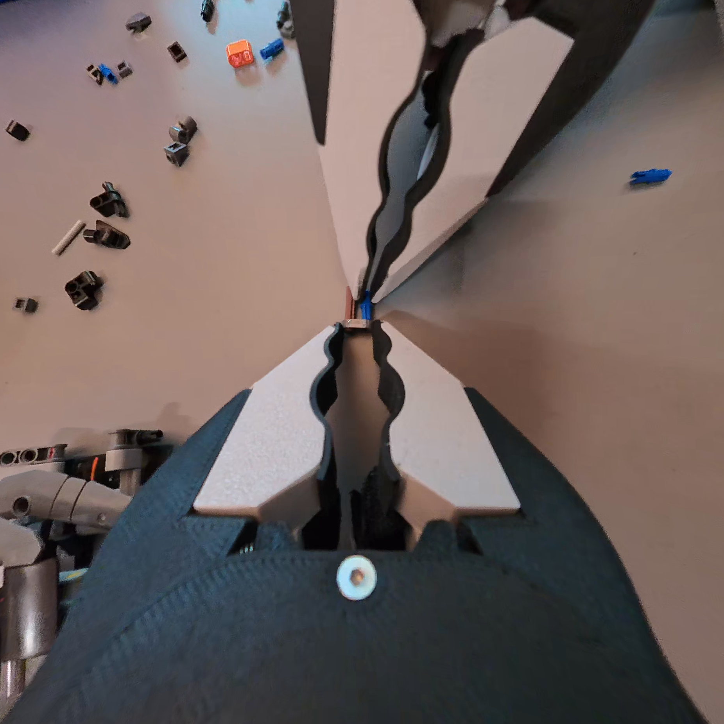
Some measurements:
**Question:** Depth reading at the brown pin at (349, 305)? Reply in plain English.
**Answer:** The estimated depth of the brown pin at (349, 305) from the camera is 154 millimetres.

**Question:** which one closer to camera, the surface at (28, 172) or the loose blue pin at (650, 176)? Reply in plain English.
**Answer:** In the comparison between the surface at (28, 172) and the loose blue pin at (650, 176), the closer to the camera is the loose blue pin at (650, 176).

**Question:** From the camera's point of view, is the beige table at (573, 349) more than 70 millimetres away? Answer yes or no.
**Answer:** yes

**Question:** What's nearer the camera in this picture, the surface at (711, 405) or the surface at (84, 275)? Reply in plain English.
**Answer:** In the comparison between the surface at (711, 405) and the surface at (84, 275), the closer to the camera is the surface at (711, 405).

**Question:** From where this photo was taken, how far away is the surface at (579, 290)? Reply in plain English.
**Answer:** From the lens, the surface at (579, 290) is about 149 millimetres away.

